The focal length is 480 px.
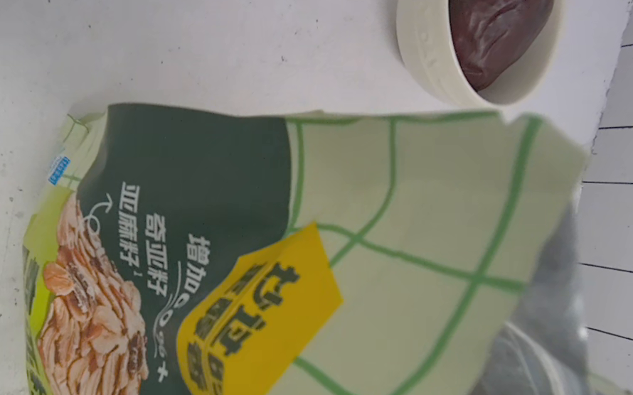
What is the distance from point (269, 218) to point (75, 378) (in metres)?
0.08

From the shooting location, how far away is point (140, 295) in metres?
0.10

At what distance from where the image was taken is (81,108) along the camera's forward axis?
0.22 meters

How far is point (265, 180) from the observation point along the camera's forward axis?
8.8 cm

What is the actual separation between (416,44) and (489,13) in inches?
1.52

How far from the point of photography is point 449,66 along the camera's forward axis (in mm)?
297

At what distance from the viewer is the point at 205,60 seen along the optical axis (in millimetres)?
263

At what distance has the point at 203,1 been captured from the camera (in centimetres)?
26.0

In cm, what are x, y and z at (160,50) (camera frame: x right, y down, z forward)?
(-8.1, -7.0, 24.5)

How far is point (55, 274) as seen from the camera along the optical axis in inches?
5.25

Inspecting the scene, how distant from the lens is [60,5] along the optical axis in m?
0.21

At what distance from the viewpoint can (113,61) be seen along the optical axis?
0.23 metres

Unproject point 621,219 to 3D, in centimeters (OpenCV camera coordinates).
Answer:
(29.4, 2.7, 56.7)

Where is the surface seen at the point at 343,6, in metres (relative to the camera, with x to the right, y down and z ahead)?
(0.012, -0.106, 0.321)
